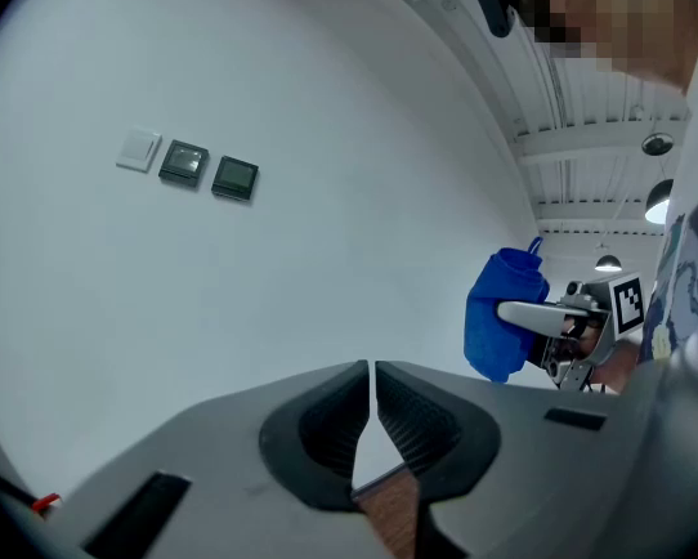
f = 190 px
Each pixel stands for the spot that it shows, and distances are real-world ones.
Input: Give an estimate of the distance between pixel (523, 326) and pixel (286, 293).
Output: 0.46 metres
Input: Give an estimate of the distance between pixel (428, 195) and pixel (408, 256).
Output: 0.29 metres
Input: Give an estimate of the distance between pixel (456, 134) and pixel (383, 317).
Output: 1.07 metres
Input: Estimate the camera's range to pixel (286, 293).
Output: 0.47 metres
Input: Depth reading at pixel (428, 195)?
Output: 0.71 metres
